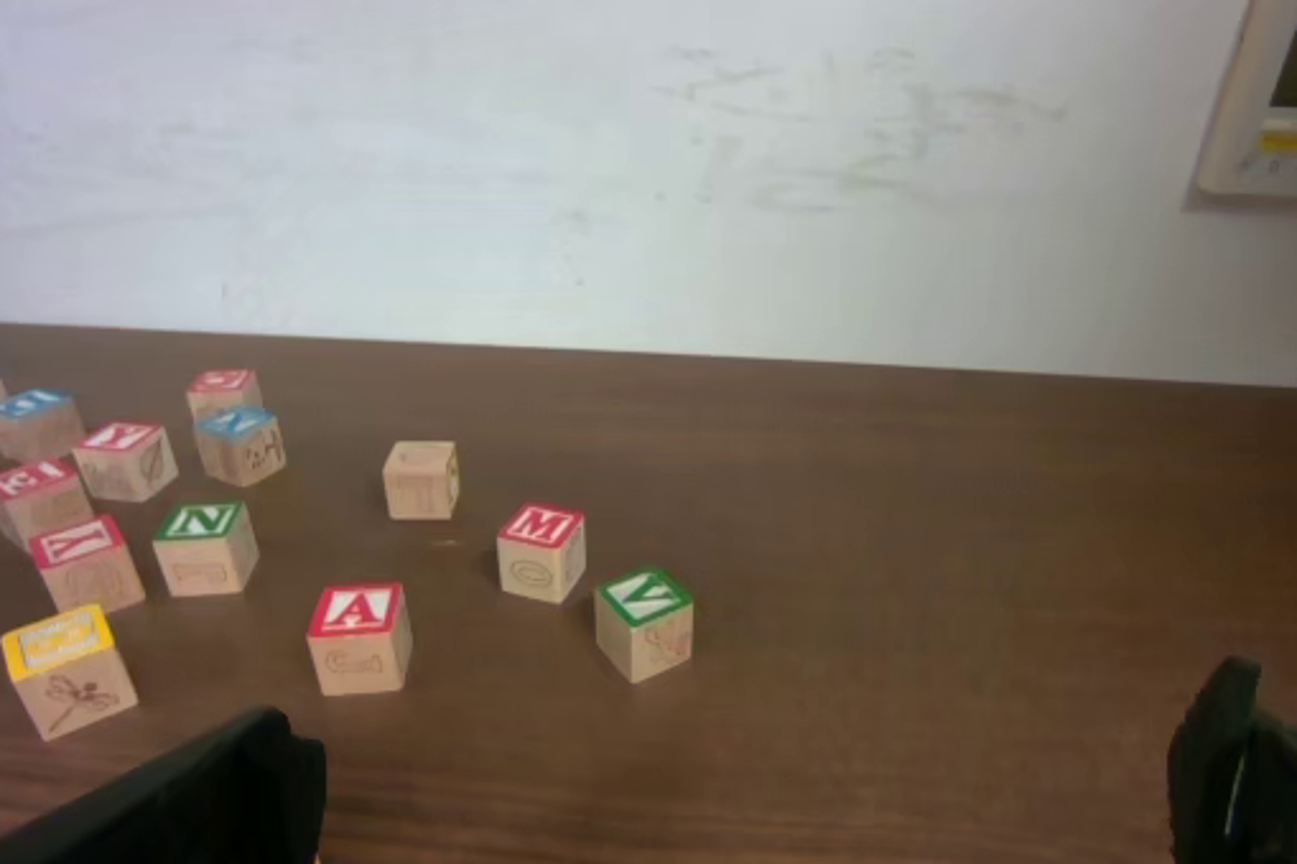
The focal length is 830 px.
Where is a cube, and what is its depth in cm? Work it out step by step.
Location: (67, 674)
Edges: (46, 620), (88, 724)
Apparent size = √((88 − 46)² + (724 − 620)²) = 112 px
True size ≈ 4.1 cm
Distance from the camera = focal length × true size ÷ apparent size = 830 × 4.1 ÷ 112 = 30.4 cm
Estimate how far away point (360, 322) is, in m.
0.617
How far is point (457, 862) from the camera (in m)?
0.263
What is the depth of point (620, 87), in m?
0.533
